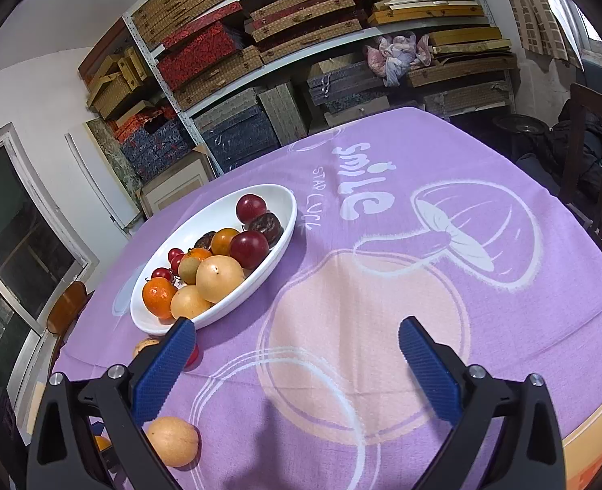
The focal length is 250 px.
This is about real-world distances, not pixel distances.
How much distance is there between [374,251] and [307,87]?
1.310 metres

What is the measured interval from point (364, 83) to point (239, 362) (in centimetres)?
129.6

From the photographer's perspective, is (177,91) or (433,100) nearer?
(433,100)

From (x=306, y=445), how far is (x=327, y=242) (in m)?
0.189

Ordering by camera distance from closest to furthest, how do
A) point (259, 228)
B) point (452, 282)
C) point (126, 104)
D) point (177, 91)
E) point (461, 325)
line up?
1. point (461, 325)
2. point (452, 282)
3. point (259, 228)
4. point (177, 91)
5. point (126, 104)

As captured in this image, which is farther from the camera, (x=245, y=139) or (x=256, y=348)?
(x=245, y=139)

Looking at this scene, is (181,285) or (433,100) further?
(433,100)

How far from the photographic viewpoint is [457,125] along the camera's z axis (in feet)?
3.256

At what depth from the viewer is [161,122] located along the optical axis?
1.409 metres

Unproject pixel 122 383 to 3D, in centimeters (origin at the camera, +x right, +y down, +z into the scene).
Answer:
(-5.8, 4.5, 5.6)

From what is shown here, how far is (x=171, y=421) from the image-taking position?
0.432ft

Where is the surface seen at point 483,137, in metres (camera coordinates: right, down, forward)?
(0.974, -0.576, 0.968)

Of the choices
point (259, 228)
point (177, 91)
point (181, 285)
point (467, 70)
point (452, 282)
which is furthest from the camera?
point (177, 91)

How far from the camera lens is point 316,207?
0.319 metres

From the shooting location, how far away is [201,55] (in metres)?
0.883

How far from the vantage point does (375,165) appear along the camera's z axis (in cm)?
34.4

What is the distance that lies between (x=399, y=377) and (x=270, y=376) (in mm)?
92

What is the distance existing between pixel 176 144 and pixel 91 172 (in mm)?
626

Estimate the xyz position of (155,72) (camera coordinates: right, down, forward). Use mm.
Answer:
(-822, -995, 978)

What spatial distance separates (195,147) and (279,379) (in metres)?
1.532

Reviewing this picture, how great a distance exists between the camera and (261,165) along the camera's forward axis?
589 mm

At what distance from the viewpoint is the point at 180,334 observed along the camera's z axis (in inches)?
3.64

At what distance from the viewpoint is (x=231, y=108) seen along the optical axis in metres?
1.187
